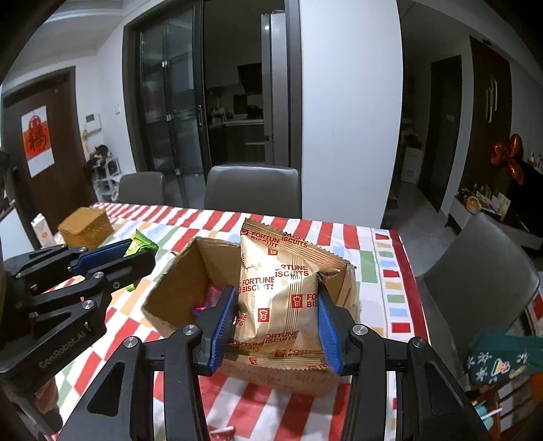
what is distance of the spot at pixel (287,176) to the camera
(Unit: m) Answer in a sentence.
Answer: It's roughly 0.695 m from the lens.
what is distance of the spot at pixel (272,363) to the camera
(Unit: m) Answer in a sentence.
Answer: It's roughly 0.095 m from the lens.
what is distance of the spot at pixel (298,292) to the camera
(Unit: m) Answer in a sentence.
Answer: It's roughly 0.096 m from the lens.
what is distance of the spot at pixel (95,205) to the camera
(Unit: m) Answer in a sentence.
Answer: It's roughly 0.796 m from the lens.
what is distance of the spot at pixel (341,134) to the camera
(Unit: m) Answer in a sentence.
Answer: It's roughly 1.084 m from the lens.
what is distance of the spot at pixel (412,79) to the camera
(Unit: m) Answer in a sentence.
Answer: It's roughly 2.073 m from the lens.
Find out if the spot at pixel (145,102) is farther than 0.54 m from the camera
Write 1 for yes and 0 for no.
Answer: 1
